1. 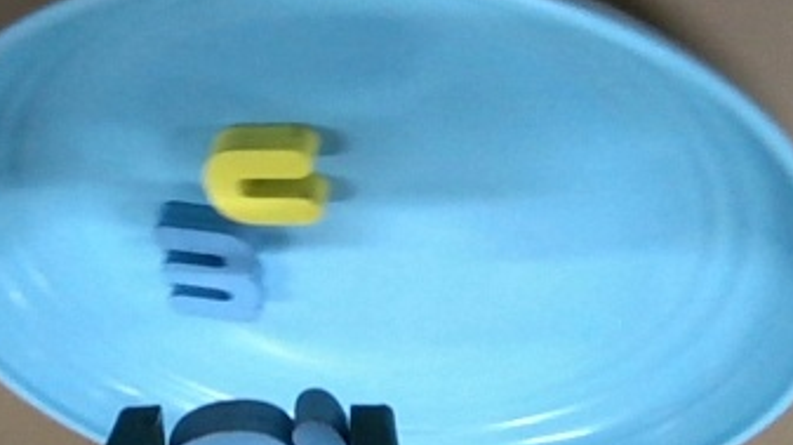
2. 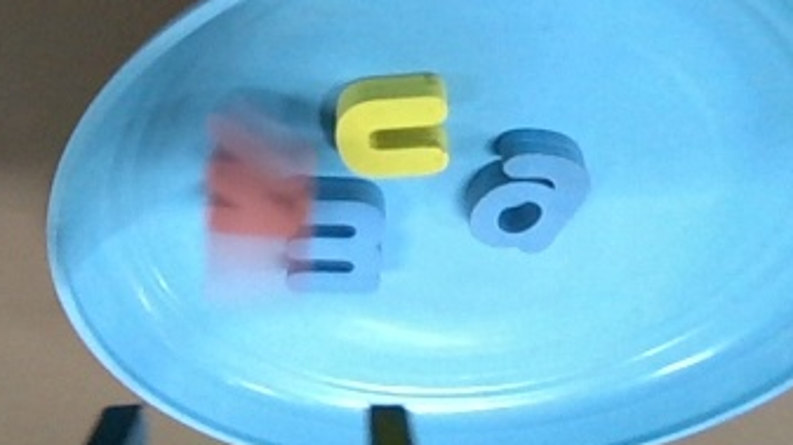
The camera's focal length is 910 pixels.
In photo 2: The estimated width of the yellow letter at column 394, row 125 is 2.5 cm.
